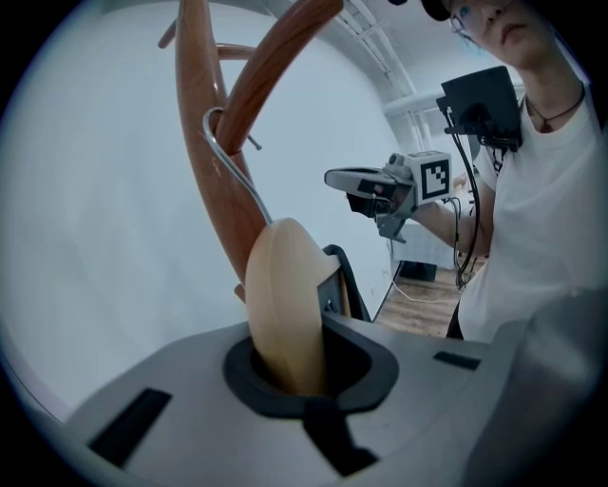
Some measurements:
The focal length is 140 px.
Of the two, pixel <322, 325> and pixel <393, 195>, which one is farther back? Reply in plain English.
Probably pixel <393, 195>.

closer one? pixel <344, 140> / pixel <278, 321>
Reply in plain English.
It's pixel <278, 321>.

Which is the more distant of pixel <416, 170> and pixel <202, 311>? Reply in plain English.
Pixel <202, 311>.

depth from camera for pixel <252, 160>
A rough figure will do. Reply in plain English.
Close to 17 inches.

How much distance lies between pixel <202, 311> and pixel <344, 140>, point to point? A rough figure will do. Reply in plain English.
That's roughly 40 inches.

